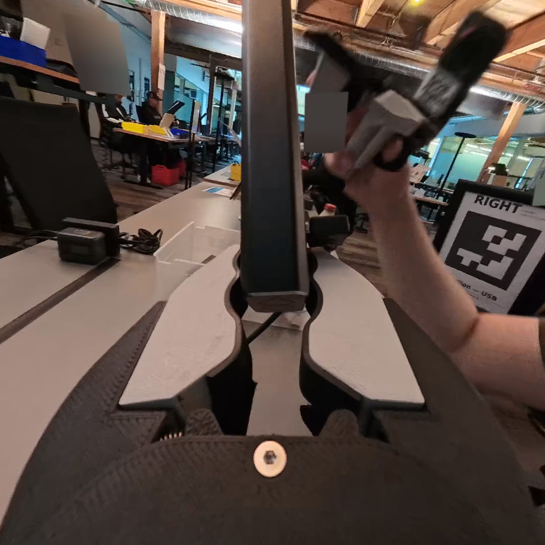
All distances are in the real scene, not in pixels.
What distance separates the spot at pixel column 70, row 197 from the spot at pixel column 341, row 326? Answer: 1065 millimeters
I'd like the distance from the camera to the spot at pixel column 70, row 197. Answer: 880 millimeters
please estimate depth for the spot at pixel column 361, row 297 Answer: 93 millimeters
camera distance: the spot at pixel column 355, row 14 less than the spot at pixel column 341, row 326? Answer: nope
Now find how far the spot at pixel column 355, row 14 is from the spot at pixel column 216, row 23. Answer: 2395 millimeters
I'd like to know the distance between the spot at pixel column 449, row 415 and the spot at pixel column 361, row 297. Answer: 41 millimeters
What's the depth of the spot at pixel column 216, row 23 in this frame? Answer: 4764 millimeters
